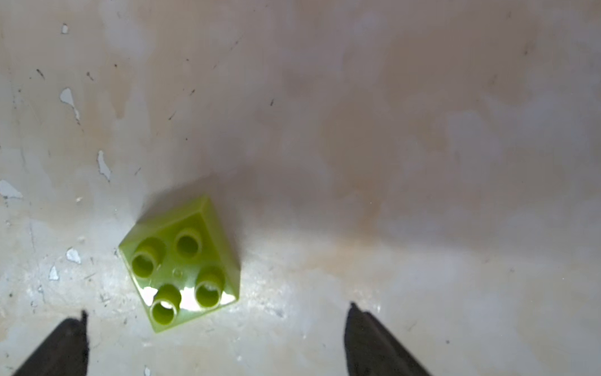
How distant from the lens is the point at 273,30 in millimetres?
130

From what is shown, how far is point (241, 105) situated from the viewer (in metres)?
0.14

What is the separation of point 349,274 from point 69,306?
0.11 meters

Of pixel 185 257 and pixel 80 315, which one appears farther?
pixel 80 315

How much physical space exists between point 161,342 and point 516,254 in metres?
0.14

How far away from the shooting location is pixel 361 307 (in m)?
0.16

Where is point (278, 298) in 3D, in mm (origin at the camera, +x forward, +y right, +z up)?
(155, -10, -38)

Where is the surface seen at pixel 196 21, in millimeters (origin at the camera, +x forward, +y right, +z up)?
(126, -37, 56)

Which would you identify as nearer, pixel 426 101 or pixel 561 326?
pixel 426 101

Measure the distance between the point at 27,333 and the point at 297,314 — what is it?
11.0 cm

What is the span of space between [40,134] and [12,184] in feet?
0.07

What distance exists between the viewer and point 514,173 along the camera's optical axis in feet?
0.50

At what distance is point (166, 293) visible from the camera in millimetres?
126

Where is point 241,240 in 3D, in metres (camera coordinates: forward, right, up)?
(0.147, -0.023, -0.018)

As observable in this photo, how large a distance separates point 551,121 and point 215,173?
0.12 metres

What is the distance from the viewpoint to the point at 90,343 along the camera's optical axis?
0.495 ft

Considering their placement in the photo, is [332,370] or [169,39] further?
[332,370]

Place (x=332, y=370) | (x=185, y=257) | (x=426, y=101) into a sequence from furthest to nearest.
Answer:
(x=332, y=370), (x=426, y=101), (x=185, y=257)

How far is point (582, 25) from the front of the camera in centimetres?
14.3

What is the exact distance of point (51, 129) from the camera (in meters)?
0.13

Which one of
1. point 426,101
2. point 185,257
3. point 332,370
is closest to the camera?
point 185,257

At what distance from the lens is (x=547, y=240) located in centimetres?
16.0

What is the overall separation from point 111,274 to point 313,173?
3.44 inches
